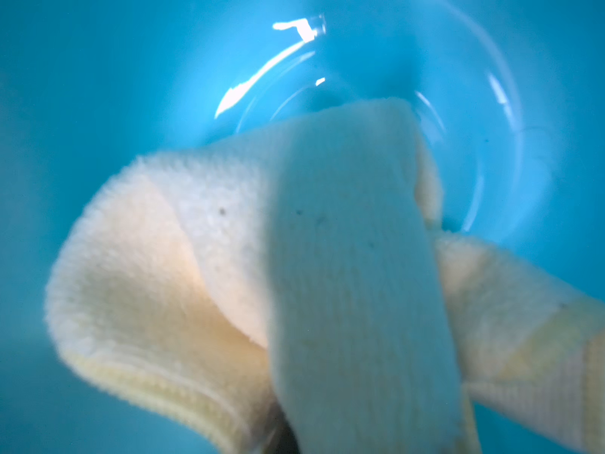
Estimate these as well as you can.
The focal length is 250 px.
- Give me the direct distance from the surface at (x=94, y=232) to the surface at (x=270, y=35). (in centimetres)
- The distance is about 9.0 cm.
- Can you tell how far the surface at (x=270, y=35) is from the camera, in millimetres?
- The camera is 101 mm from the surface at (x=270, y=35).
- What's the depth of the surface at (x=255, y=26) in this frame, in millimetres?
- Maybe 99 mm.
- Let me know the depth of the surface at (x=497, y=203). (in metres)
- 0.106 m.
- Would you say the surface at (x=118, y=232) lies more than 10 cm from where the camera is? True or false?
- False.
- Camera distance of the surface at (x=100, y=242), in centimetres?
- The depth is 7.7 cm.
